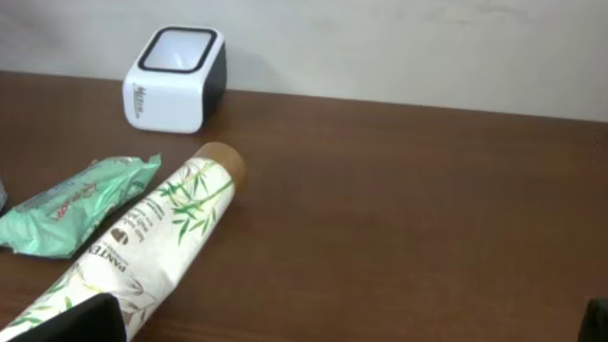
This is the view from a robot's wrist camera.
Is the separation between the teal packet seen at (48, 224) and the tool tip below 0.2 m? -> no
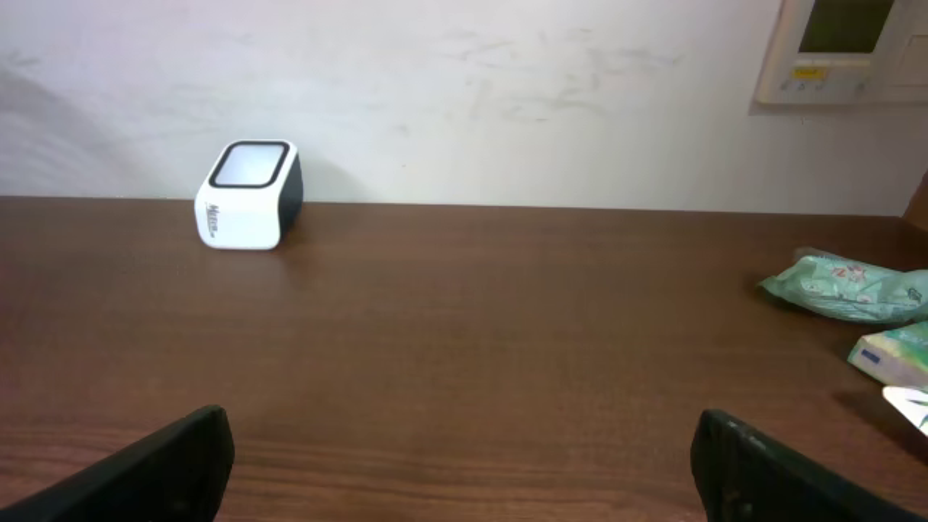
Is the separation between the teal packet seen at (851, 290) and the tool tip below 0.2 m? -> no
